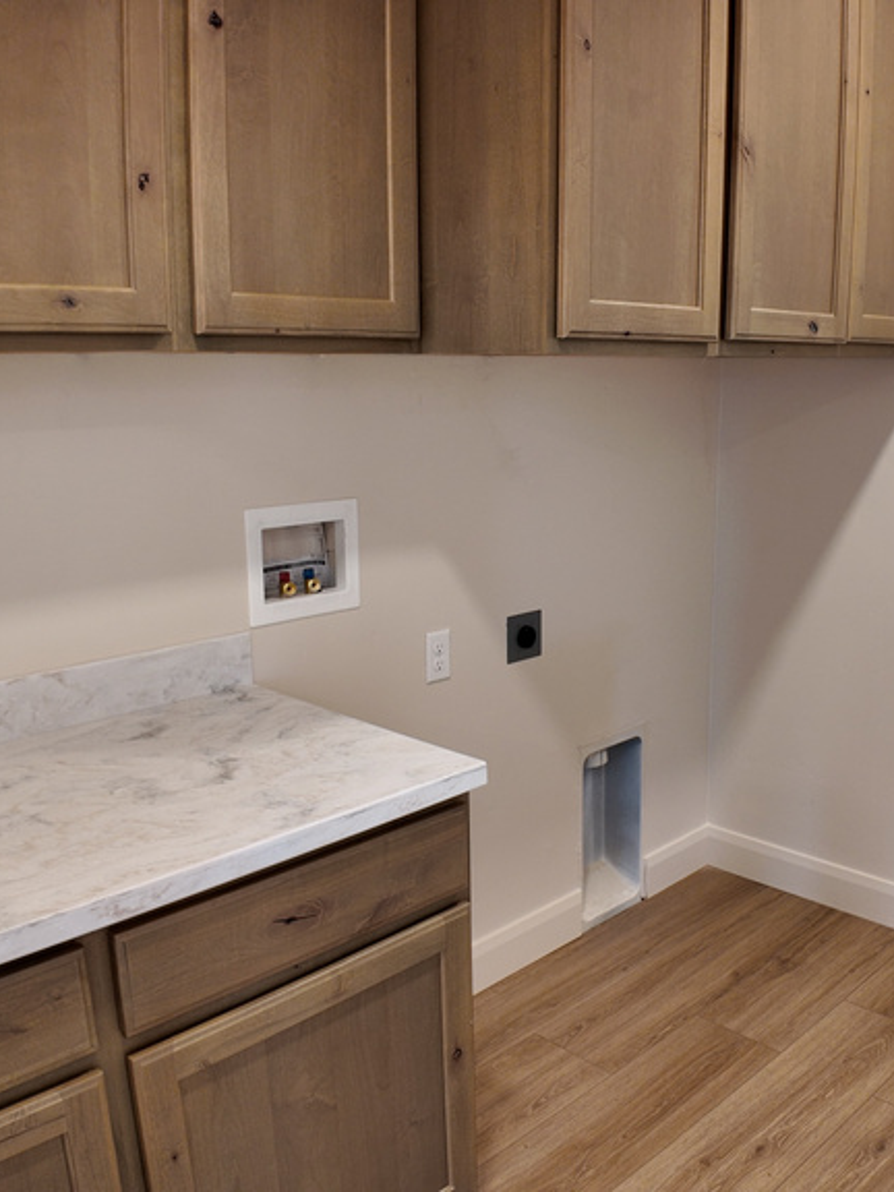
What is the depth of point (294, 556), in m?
2.244
